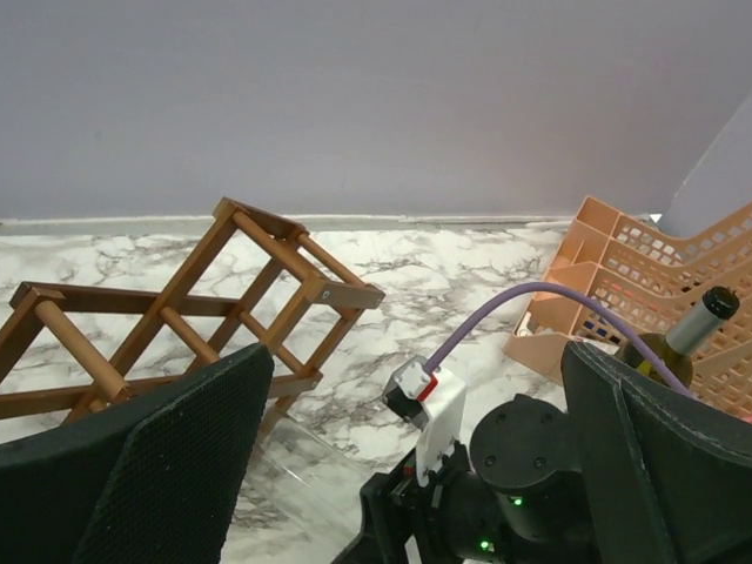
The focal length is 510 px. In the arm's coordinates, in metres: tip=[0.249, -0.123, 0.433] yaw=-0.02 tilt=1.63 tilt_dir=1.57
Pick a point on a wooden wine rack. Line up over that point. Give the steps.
Wooden wine rack: pixel (82, 350)
Spot straight below the gripper: below the image
Gap right in the image: about -0.178 m
Gap up in the image: about 0.106 m
Image right, in the arm's axes = (cos(yaw), sin(yaw)) = (cos(-0.02), sin(-0.02)) = (1.000, -0.020)
Image up, in the arm's axes = (-sin(yaw), cos(yaw)) = (0.020, 1.000)
Move = gap right * image right + gap up * image up = -0.178 * (1.000, -0.020) + 0.106 * (0.020, 1.000) = (-0.176, 0.110) m
New position = tip + move = (0.249, -0.123) + (-0.176, 0.110) = (0.073, -0.013) m
Length of the move = sqrt((-0.176)^2 + 0.110^2) = 0.208 m
Already lined up (within 0.02 m)? 0.208 >= 0.02, so no
